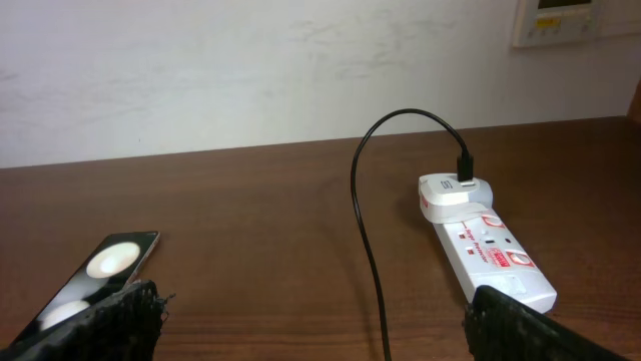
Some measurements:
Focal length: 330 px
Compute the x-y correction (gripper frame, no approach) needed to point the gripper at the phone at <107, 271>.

Shift 23 cm left and 17 cm down.

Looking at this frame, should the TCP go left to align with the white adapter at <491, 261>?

no

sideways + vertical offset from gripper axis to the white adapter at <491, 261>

It's 15 cm right and 12 cm down.

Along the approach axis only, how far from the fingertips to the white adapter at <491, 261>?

That'd be 16 cm.

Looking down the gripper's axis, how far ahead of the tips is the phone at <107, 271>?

The phone at <107, 271> is 21 cm ahead.

